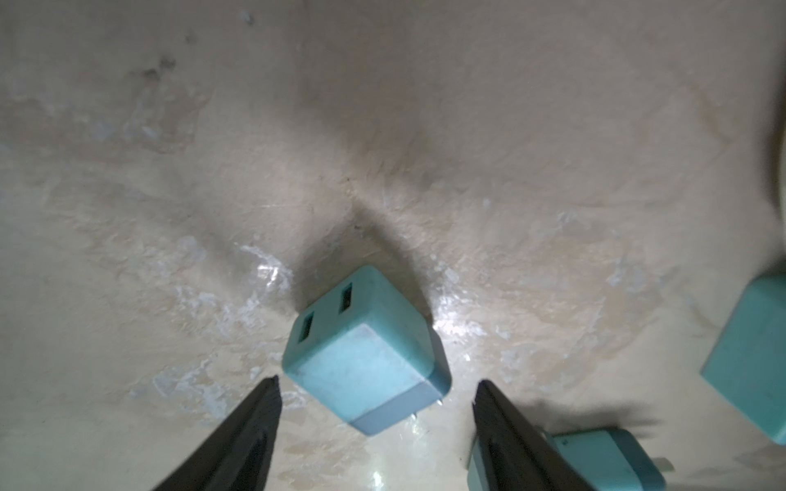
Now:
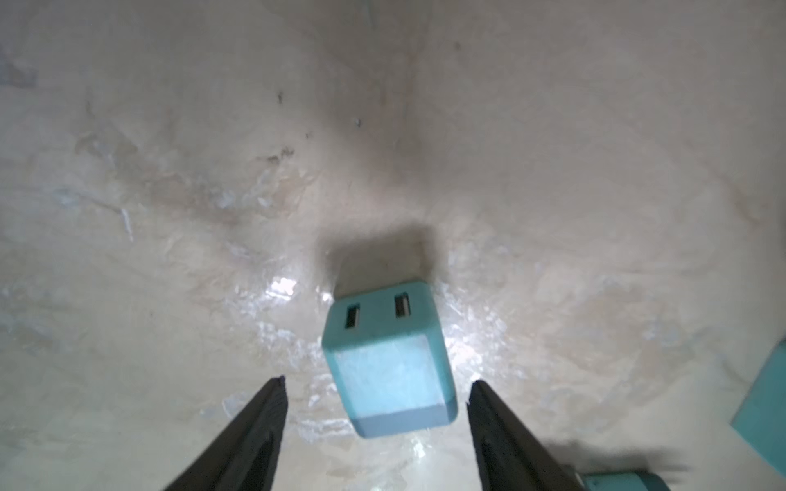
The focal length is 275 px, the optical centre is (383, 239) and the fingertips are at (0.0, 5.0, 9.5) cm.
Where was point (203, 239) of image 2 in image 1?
[86, 184]
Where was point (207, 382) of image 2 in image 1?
[131, 359]
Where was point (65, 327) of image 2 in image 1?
out of view
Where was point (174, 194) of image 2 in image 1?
[36, 125]
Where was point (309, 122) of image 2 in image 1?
[187, 19]
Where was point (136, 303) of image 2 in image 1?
[25, 268]
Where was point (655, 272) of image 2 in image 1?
[617, 206]
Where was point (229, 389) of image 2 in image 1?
[158, 365]
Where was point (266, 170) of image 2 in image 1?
[146, 90]
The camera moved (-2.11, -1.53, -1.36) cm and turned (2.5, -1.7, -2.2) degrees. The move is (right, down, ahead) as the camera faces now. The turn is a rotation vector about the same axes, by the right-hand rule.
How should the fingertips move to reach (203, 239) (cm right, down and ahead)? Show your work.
In image 1: (86, 184)
Lens distortion: small
Corrected for the turn = (86, 184) rotated by (-2.5, 1.7, 2.2) degrees = (107, 187)
Disparity in x = 107 − 203 = -96 px
Pixels from centre = 107 − 383 = -276 px
Depth = (focal length × move right − pixels from centre × move ahead) ÷ disparity = (275 × (-2.11) − (-276) × (-1.36)) ÷ (-96) = (-580.25 − 375.36) ÷ (-96) = -955.61 ÷ (-96) = 10.0 cm
Right of the camera = (x − centre x) × depth ÷ focal length = (203 − 383) × 10.0 ÷ 275 = -6.5 cm
Down from the camera = (y − centre y) × depth ÷ focal length = (239 − 239) × 10.0 ÷ 275 = 0.0 cm
Offset = (right, down, depth) − fingertips = (-6.5, 0.0, 10.0) − (0.0, 5.0, 9.5) = (-6.5, -5.0, 0.5) cm
Between the fingers? no
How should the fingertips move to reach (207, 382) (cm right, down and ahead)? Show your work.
In image 1: (131, 359)
Lens distortion: small
Corrected for the turn = (131, 359) rotated by (-2.5, 1.7, 2.2) degrees = (136, 360)
Disparity in x = 136 − 207 = -71 px
Pixels from centre = 136 − 383 = -247 px
Depth = (focal length × move right − pixels from centre × move ahead) ÷ disparity = (275 × (-2.11) − (-247) × (-1.36)) ÷ (-71) = (-580.25 − 335.92) ÷ (-71) = -916.17 ÷ (-71) = 12.9 cm
Right of the camera ≈ -8.3 cm
Down from the camera ≈ 6.3 cm
Offset = (right, down, depth) − fingertips = (-8.3, 6.3, 12.9) − (0.0, 5.0, 9.5) = (-8.3, 1.3, 3.4) cm
Between the fingers? no
